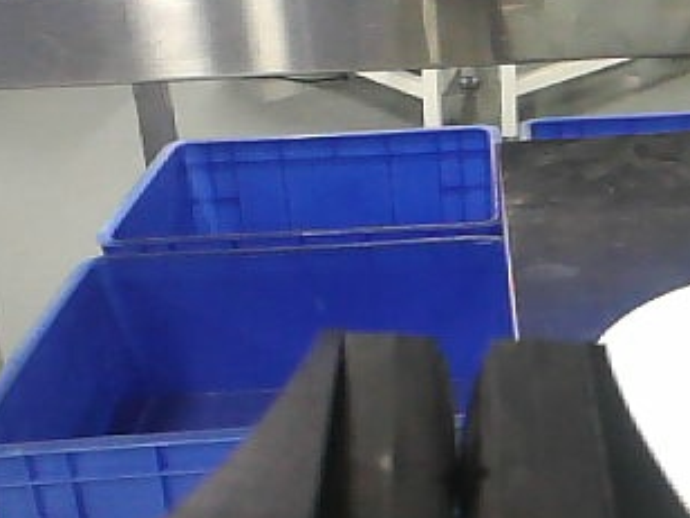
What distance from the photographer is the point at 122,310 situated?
3.813 feet

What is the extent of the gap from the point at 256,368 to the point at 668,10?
71.3 cm

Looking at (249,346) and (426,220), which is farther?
(426,220)

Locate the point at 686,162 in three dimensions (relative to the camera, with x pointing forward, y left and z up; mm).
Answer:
(566, -179, 50)

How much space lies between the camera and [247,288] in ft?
3.794

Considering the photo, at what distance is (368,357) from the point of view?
0.112m

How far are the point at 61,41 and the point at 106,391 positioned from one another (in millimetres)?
573

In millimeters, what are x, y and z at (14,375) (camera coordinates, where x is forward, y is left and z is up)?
(950, 272, -95)

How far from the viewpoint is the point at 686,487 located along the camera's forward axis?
0.333m

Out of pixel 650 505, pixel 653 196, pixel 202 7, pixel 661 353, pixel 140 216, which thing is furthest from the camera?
pixel 140 216

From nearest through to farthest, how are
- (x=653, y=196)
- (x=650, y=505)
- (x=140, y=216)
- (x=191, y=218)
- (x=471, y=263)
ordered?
(x=650, y=505) < (x=653, y=196) < (x=471, y=263) < (x=140, y=216) < (x=191, y=218)

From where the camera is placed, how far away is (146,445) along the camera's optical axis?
2.769ft

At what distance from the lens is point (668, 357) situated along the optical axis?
1.257 ft

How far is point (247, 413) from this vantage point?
3.831 ft

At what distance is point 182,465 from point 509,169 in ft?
1.286

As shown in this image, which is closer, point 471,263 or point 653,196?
point 653,196

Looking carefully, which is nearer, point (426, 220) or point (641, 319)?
point (641, 319)

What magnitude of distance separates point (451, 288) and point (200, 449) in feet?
1.252

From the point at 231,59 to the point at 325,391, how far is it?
534 mm

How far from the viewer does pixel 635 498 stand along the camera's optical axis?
0.088m

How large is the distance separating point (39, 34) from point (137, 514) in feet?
1.334

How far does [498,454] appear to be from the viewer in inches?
3.65

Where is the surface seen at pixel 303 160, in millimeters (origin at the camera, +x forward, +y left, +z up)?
(1468, 56, 131)
